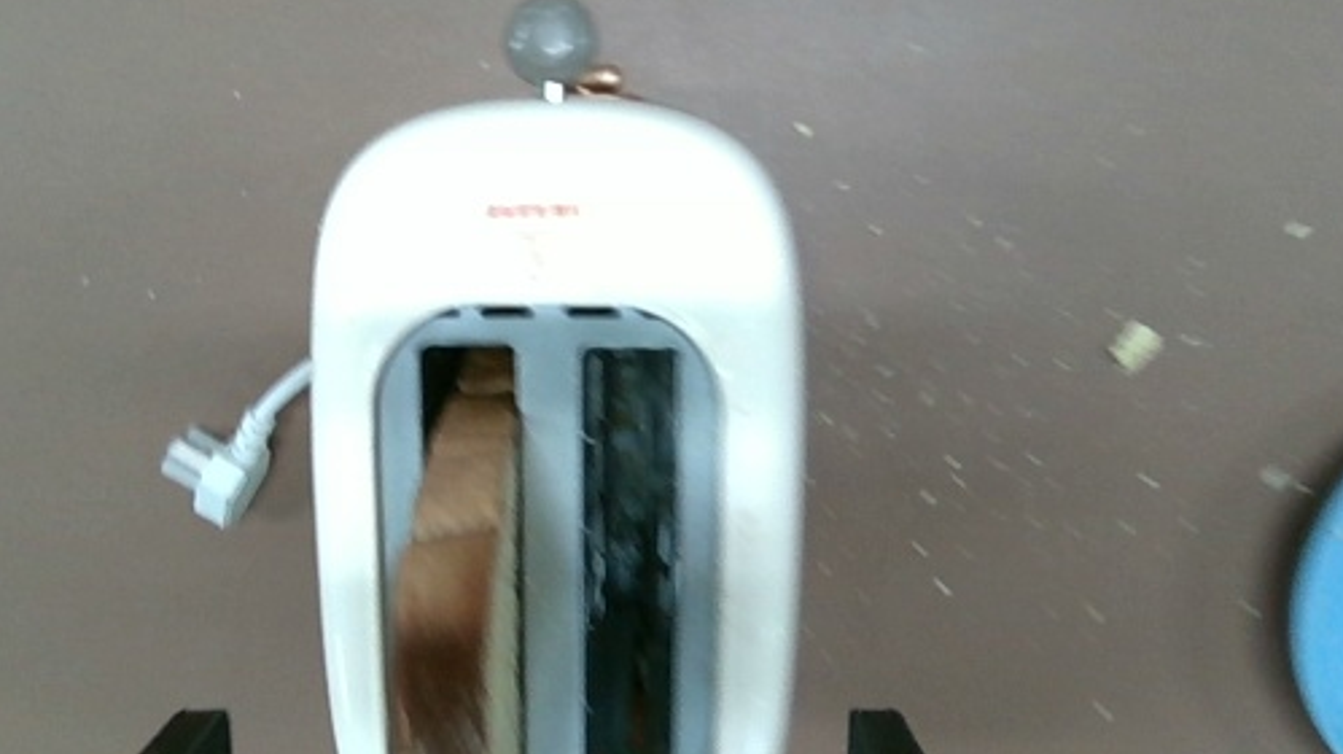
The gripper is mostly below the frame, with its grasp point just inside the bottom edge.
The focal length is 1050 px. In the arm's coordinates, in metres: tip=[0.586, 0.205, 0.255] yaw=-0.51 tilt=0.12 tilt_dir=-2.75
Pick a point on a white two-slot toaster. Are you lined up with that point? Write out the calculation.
White two-slot toaster: at (555, 486)
Where the gripper would land: (603, 487)
Offset right in the image ≈ -0.013 m
Offset up in the image ≈ 0.002 m
Image right, in the arm's axes = (cos(yaw), sin(yaw)) = (cos(-0.51), sin(-0.51)) = (0.873, -0.488)
Image up, in the arm's axes = (-sin(yaw), cos(yaw)) = (0.488, 0.873)
Move = offset right × image right + offset up × image up = -0.013 × (0.873, -0.488) + 0.002 × (0.488, 0.873) = (-0.010, 0.008) m
Target = tip + move = (0.586, 0.205) + (-0.010, 0.008) = (0.576, 0.213) m
Distance to move = √((-0.010)² + 0.008²) = 0.013 m
Lined up (within 0.02 m)? 0.013 < 0.02, so yes
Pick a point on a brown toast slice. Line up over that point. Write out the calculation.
Brown toast slice: at (458, 677)
Where the gripper would land: (603, 487)
Offset right in the image ≈ -0.022 m
Offset up in the image ≈ -0.010 m
Image right, in the arm's axes = (cos(yaw), sin(yaw)) = (cos(-0.51), sin(-0.51)) = (0.873, -0.488)
Image up, in the arm's axes = (-sin(yaw), cos(yaw)) = (0.488, 0.873)
Move = offset right × image right + offset up × image up = -0.022 × (0.873, -0.488) + (-0.010) × (0.488, 0.873) = (-0.024, 0.002) m
Target = tip + move = (0.586, 0.205) + (-0.024, 0.002) = (0.562, 0.207) m
Distance to move = √((-0.024)² + 0.002²) = 0.024 m
Lined up before moving (within 0.02 m)? 0.024 ≥ 0.02, so no
